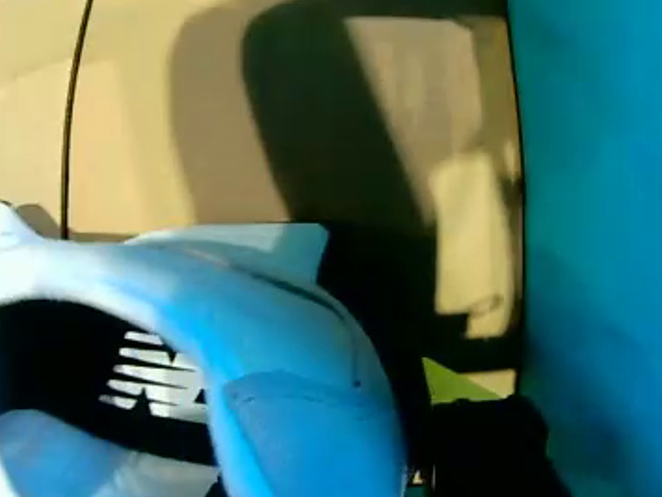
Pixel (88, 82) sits 0.16 meters from the camera.
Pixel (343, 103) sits 0.15 meters from the camera.
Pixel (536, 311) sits 0.13 meters from the camera.
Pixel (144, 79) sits 0.15 meters from the camera.
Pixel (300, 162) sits 0.15 meters from the camera.
